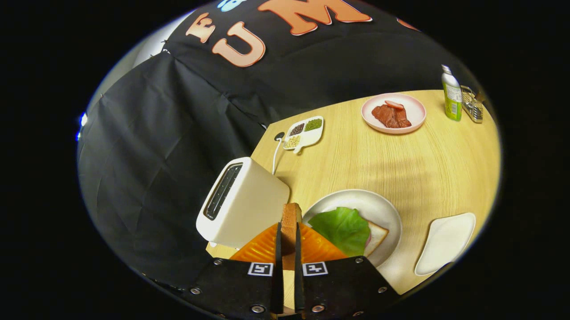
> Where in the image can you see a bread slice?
(290, 222)
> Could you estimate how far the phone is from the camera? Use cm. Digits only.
Not in this picture
